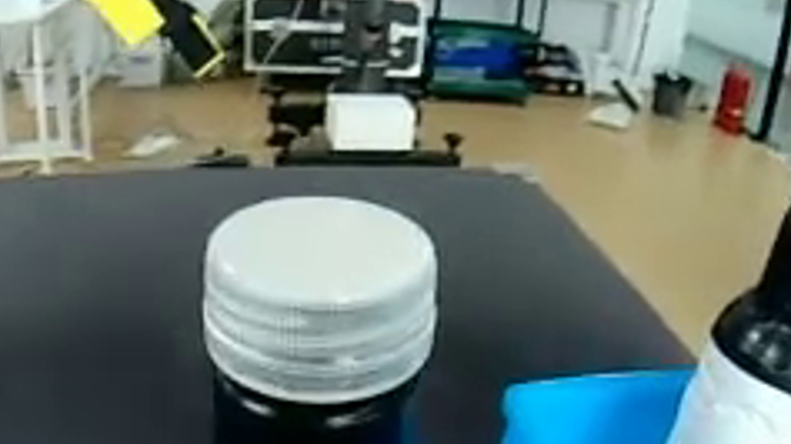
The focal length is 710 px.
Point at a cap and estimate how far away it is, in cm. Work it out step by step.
Pixel: (322, 282)
Edges: (205, 300), (435, 300)
Size in the image = 435 - 205 = 230 px
Physical size ≈ 3.7 cm
Distance = focal length · physical size / size in the image = 710 · 3.7 / 230 = 11.4 cm
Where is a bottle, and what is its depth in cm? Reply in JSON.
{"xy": [772, 388], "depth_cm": 21.2}
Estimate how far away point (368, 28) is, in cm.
238.0
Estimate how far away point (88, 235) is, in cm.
53.3
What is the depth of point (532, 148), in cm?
323.0
